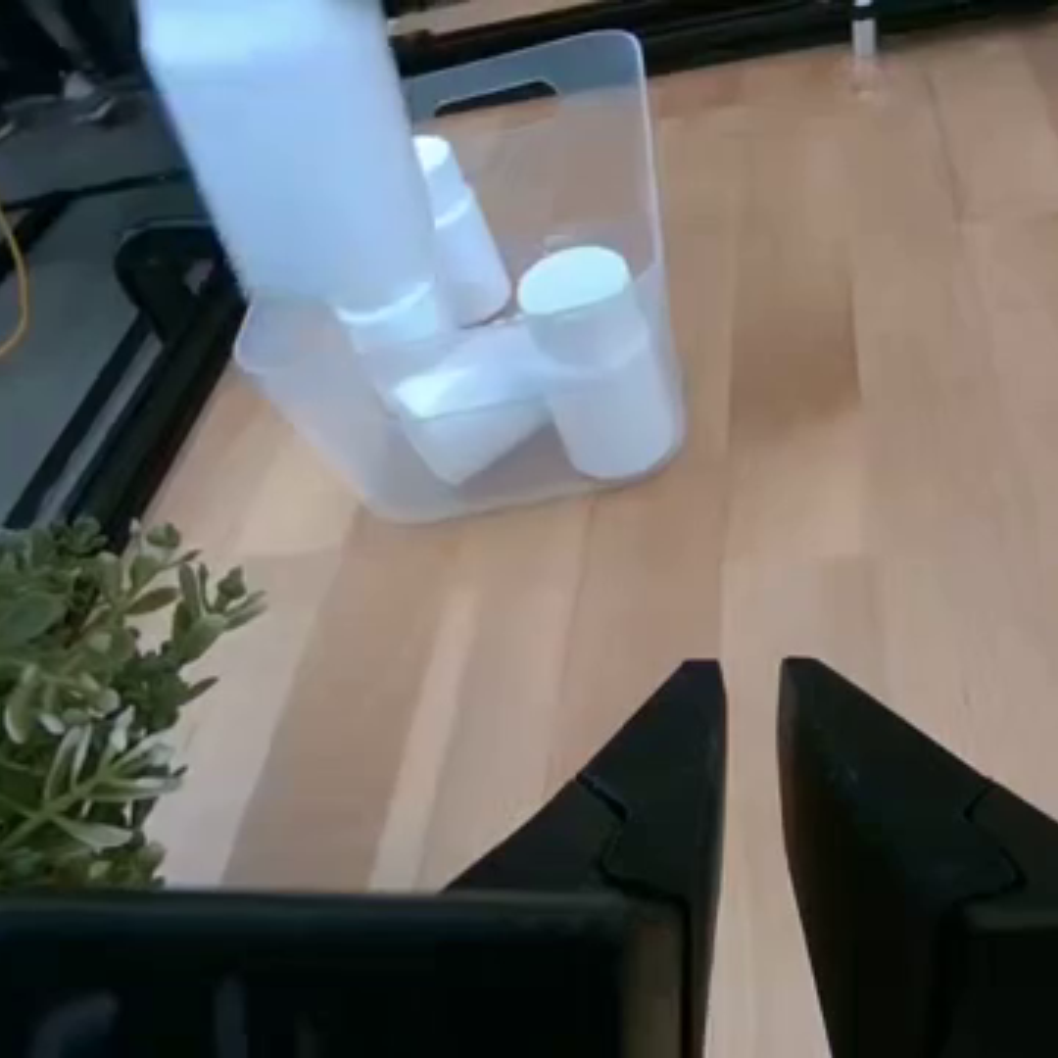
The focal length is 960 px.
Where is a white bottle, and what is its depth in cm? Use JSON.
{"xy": [274, 69], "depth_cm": 15.2}
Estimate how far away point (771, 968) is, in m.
0.221
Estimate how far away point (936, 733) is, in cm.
25.1
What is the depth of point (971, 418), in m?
0.322
